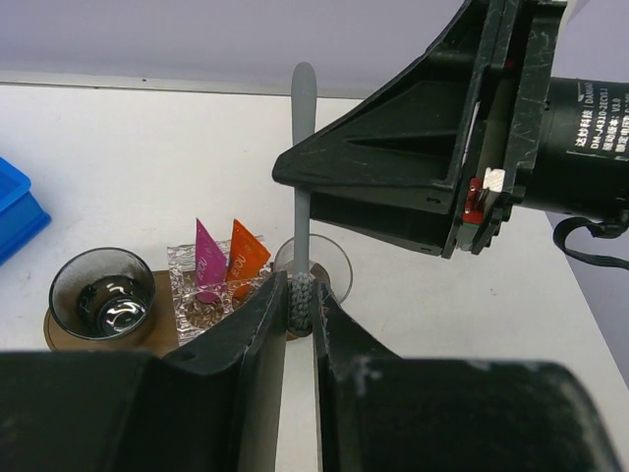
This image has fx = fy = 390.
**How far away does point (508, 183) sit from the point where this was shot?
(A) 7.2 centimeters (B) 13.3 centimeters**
(B) 13.3 centimeters

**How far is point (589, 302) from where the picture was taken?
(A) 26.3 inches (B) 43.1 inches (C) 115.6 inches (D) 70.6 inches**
(A) 26.3 inches

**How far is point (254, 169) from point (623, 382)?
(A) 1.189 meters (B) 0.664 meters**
(B) 0.664 meters

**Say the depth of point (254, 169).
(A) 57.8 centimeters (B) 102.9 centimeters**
(A) 57.8 centimeters

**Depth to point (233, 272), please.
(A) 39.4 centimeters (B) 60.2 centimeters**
(A) 39.4 centimeters

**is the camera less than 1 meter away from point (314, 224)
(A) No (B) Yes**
(B) Yes

